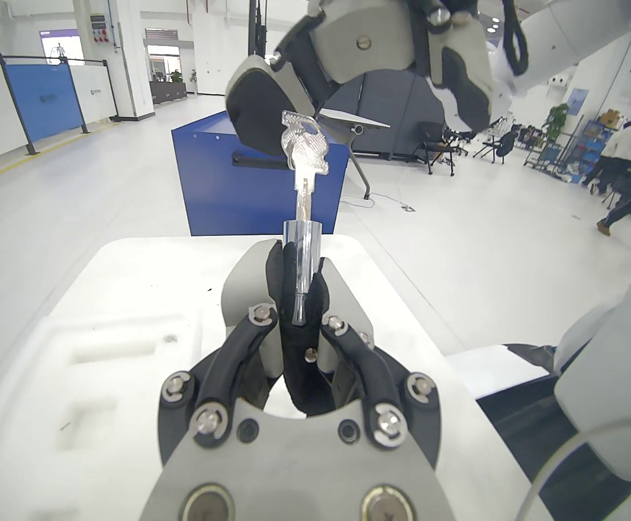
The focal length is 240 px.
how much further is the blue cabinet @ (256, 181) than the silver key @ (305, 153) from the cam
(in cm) 46 cm
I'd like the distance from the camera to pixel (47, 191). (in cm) 199 cm
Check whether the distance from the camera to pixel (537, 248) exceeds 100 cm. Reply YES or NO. YES
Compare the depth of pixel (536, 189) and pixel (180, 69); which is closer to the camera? pixel (536, 189)
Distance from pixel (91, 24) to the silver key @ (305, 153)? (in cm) 707 cm
